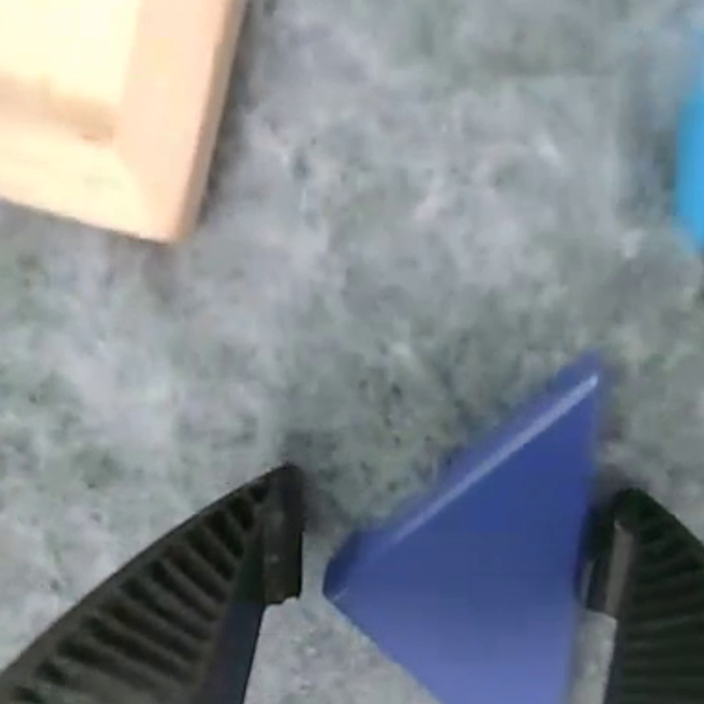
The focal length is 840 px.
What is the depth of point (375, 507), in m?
0.117
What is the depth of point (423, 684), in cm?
11.7
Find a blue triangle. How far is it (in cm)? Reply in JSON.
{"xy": [462, 583], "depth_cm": 11.2}
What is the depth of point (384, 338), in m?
0.109
